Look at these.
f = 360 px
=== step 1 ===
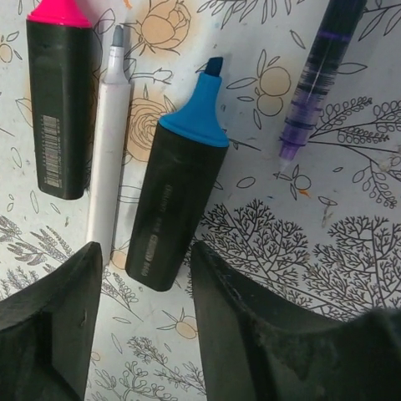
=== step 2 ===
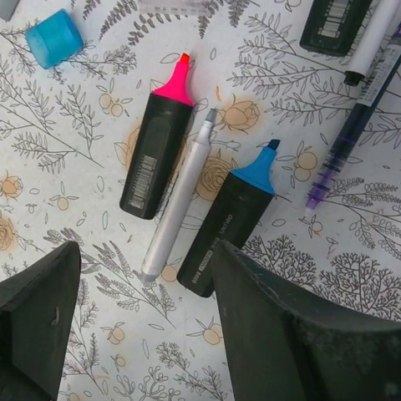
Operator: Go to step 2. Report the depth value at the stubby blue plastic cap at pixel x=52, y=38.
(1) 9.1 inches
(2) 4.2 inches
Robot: 1
